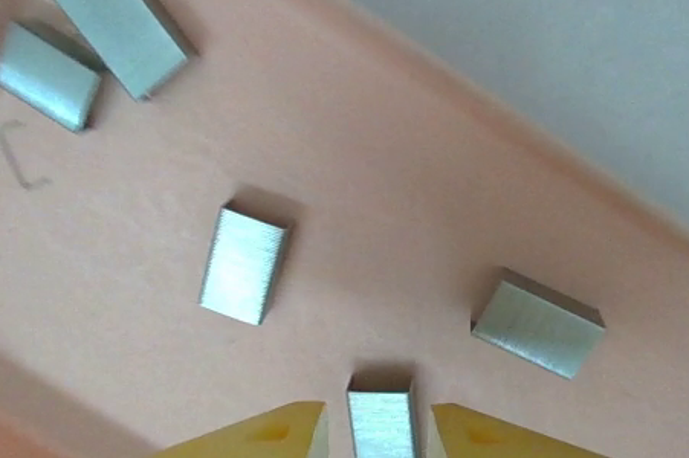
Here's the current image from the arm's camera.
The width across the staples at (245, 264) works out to 1.3 cm.
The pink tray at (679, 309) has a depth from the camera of 10.5 cm.
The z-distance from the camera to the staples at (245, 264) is 10.8 cm.
